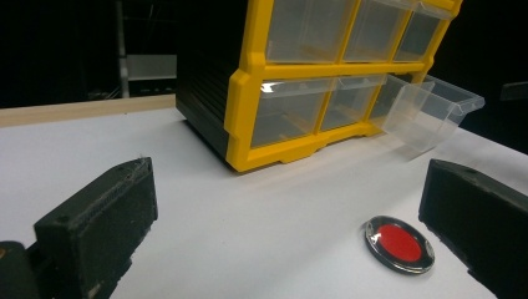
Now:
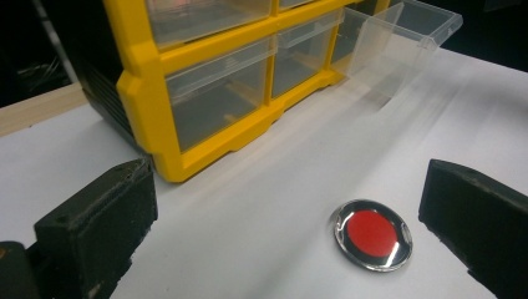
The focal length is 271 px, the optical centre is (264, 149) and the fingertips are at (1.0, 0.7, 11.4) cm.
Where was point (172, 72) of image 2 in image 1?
[267, 80]
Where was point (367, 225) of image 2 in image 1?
[395, 236]
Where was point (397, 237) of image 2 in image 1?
[421, 249]
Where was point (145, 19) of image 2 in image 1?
[265, 38]
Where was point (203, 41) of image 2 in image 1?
[291, 66]
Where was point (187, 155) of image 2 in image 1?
[251, 151]
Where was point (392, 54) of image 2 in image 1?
[421, 124]
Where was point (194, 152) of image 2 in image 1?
[256, 151]
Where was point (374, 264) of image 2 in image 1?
[400, 264]
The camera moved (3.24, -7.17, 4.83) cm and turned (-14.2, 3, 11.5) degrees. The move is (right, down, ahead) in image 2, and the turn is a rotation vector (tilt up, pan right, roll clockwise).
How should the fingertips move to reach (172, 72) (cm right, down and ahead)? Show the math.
Same point in image 1: (267, 80)
Lens distortion: small
Corrected for the turn = (267, 80) rotated by (14.2, -3, -11.5) degrees = (230, 5)
Shift in y = 5 − 72 = -67 px
Pixels from centre = 5 − 149 = -144 px
Depth = (focal length × move down − pixels from centre × move ahead) ÷ shift = (271 × (-7.17) − (-144) × 4.83) ÷ (-67) = (-1943.07 − (-695.52)) ÷ (-67) = -1247.55 ÷ (-67) = 18.6 cm
Right of the camera = (x − centre x) × depth ÷ focal length = (172 − 264) × 18.6 ÷ 271 = -6.3 cm
Down from the camera = (y − centre y) × depth ÷ focal length = (72 − 149) × 18.6 ÷ 271 = -5.3 cm
From the fingertips = (right, down, depth) − fingertips = (-6.3, -5.3, 18.6) − (1.0, 0.7, 11.4) = (-7.3, -6.0, 7.2) cm
Is that point where the fingertips would close? no
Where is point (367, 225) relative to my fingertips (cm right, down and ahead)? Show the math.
Same point in image 1: (395, 236)
Lens distortion: small
Corrected for the turn = (395, 236) rotated by (14.2, -3, -11.5) degrees = (381, 141)
Shift in y = 141 − 225 = -84 px
Pixels from centre = 141 − 149 = -8 px
Depth = (focal length × move down − pixels from centre × move ahead) ÷ shift = (271 × (-7.17) − (-8) × 4.83) ÷ (-84) = (-1943.07 − (-38.64)) ÷ (-84) = -1904.43 ÷ (-84) = 22.7 cm
Right of the camera = (x − centre x) × depth ÷ focal length = (367 − 264) × 22.7 ÷ 271 = 8.6 cm
Down from the camera = (y − centre y) × depth ÷ focal length = (225 − 149) × 22.7 ÷ 271 = 6.4 cm
From the fingertips = (right, down, depth) − fingertips = (8.6, 6.4, 22.7) − (1.0, 0.7, 11.4) = (7.6, 5.7, 11.3) cm
Is that point where the fingertips would close? no
